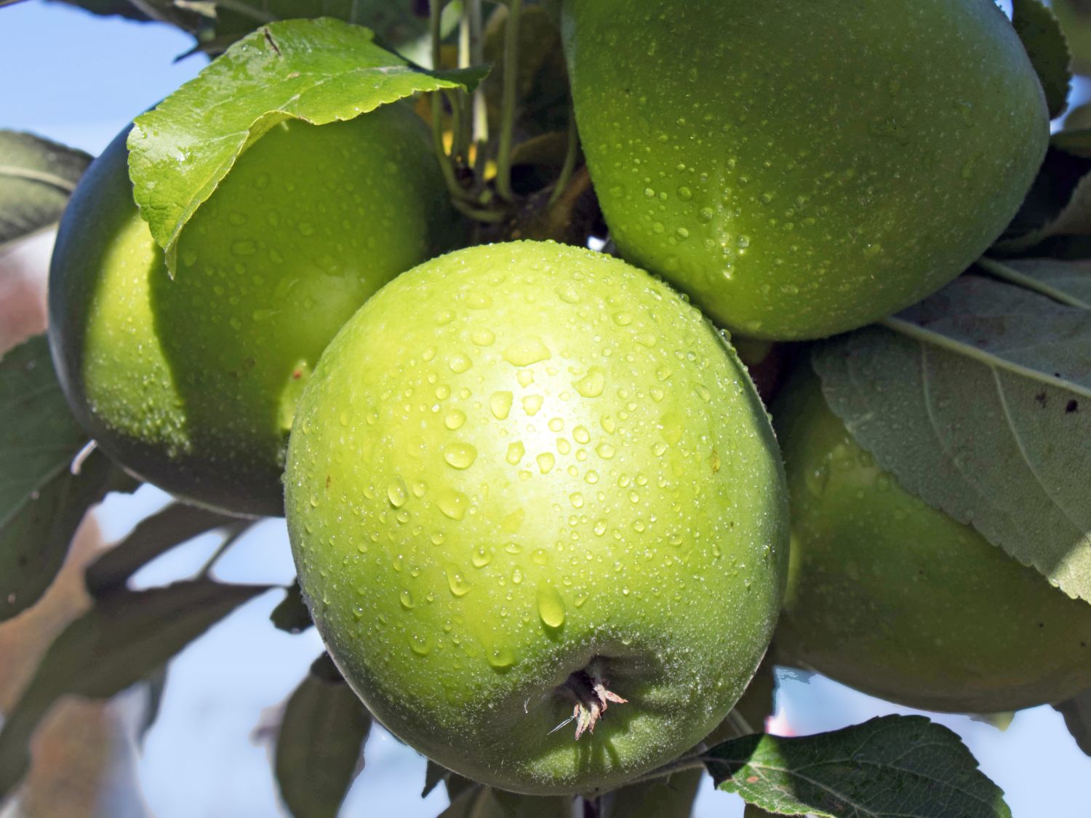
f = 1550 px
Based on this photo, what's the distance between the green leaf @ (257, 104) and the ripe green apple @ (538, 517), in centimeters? 7.5 cm
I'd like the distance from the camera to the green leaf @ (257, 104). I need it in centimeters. 22.8 cm
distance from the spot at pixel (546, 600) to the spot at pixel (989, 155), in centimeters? 9.7 cm
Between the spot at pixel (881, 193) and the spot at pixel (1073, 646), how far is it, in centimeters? 8.5 cm
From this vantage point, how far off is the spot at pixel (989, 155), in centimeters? 23.6 cm
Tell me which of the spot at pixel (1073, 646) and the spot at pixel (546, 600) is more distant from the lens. The spot at pixel (1073, 646)
